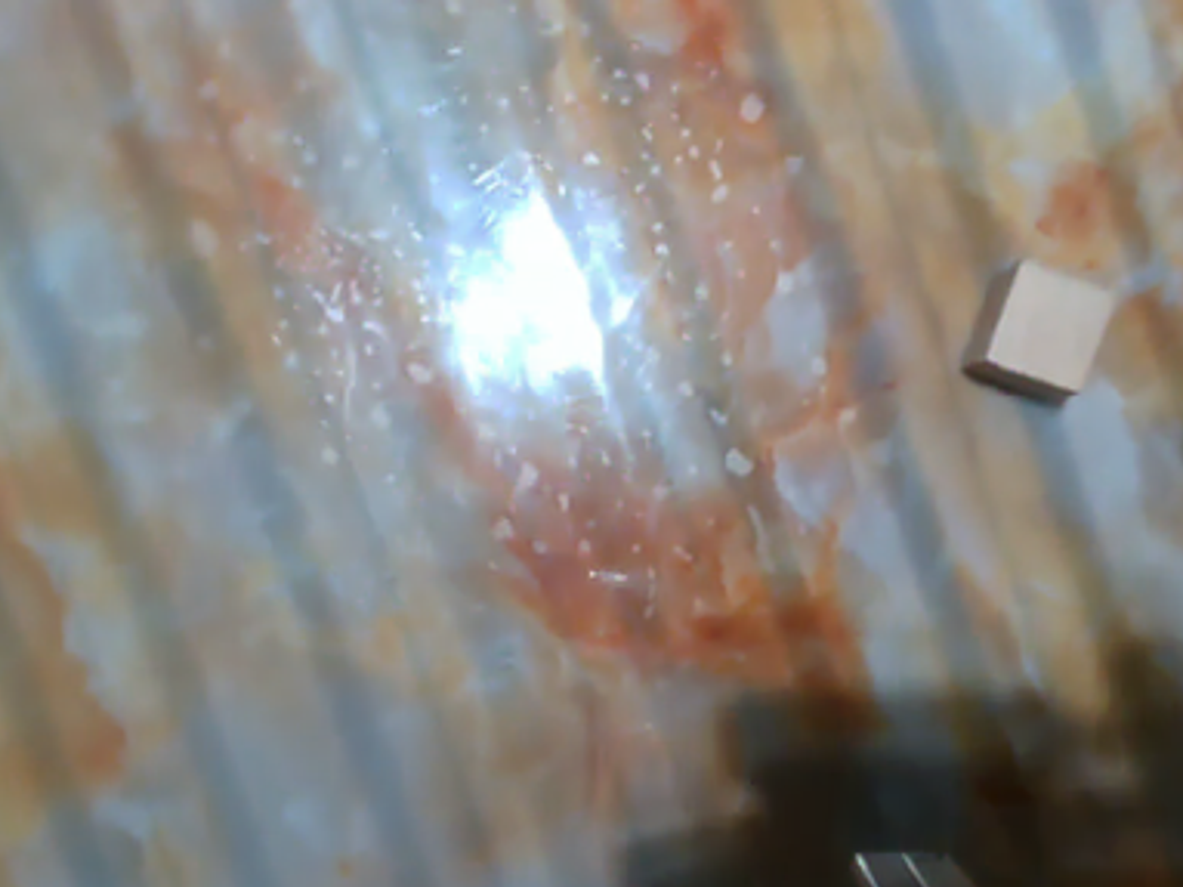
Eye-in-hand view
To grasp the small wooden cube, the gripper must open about 33 mm.
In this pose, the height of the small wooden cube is 29 mm.
